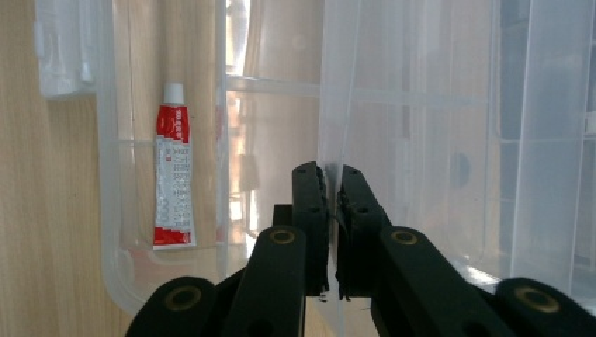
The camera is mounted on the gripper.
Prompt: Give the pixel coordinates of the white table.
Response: I don't see any white table in this image.

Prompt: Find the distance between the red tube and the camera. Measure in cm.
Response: It's about 24.4cm away.

